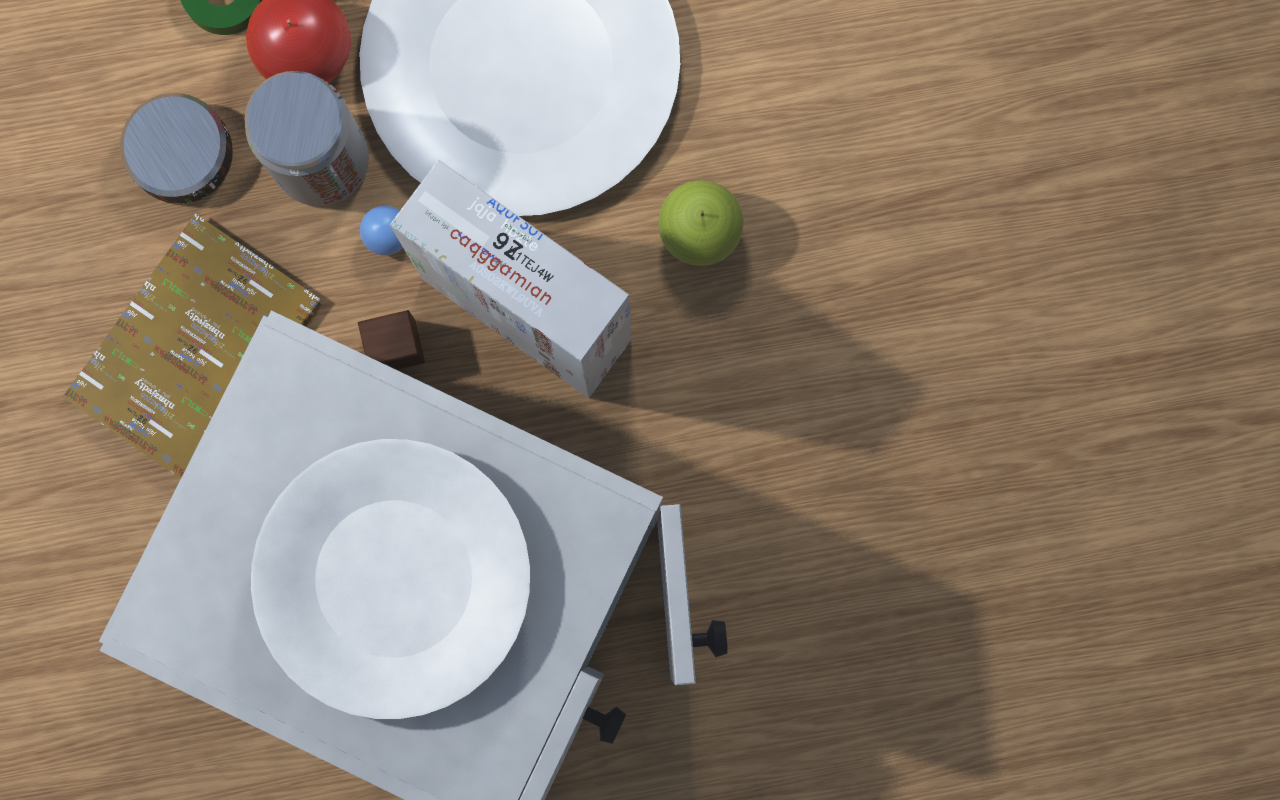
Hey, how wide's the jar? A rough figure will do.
8cm.
